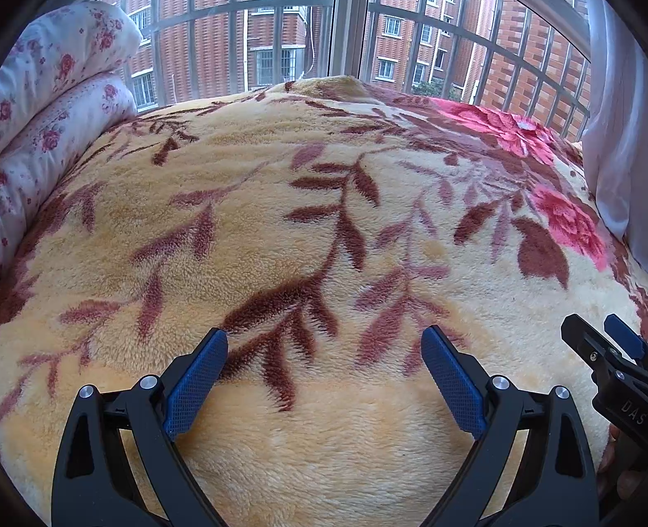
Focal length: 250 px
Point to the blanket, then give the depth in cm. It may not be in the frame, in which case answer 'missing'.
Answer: (283, 225), 16.6 centimetres
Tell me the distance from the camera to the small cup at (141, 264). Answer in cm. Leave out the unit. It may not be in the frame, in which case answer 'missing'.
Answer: missing
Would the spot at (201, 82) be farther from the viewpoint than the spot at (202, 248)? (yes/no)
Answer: yes
